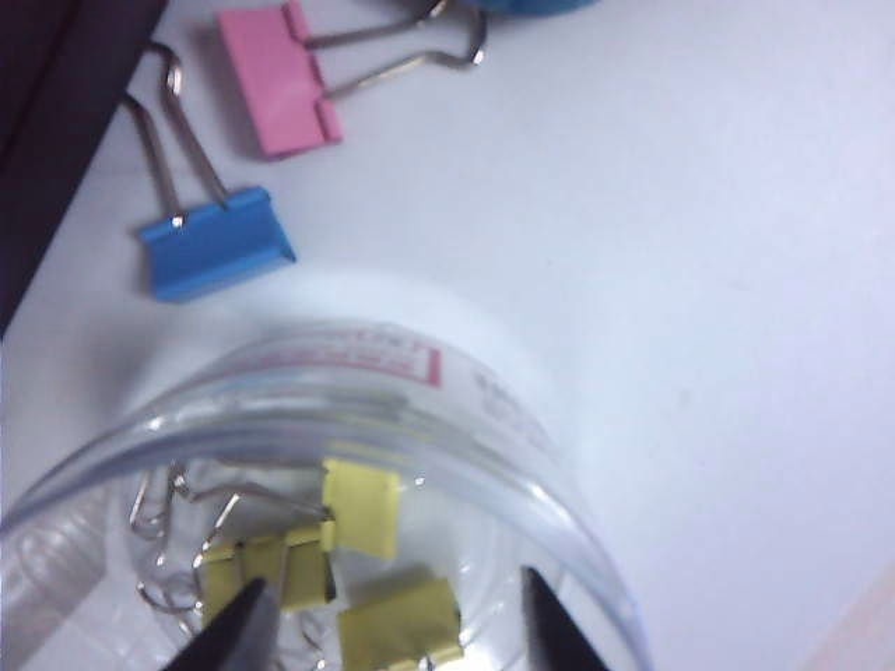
### What is the depth value of the yellow clip at pixel column 402, row 625?
1. 13 centimeters
2. 6 centimeters
1.

### Need the left-right offset of the pink clip at pixel column 287, row 80 wrt the fingertips.
1. left: 2 centimeters
2. right: 2 centimeters
1.

### Where's the blue clip at pixel column 218, row 245 relative to the claw, left or right?
1. right
2. left
2.

### Along the gripper's pointing direction, how far is the fingertip plane from the blue clip at pixel column 218, row 245?
1. 5 centimeters
2. 3 centimeters
3. 8 centimeters
1.

### After a 3 centimeters push forward along its pointing axis, is the end effector still shy of the pink clip at pixel column 287, row 80?
1. No
2. Yes
2.

### Give the up/down error between the gripper's forward axis and the pink clip at pixel column 287, row 80, measured in the wrist camera view.
1. down: 6 centimeters
2. up: 6 centimeters
2.

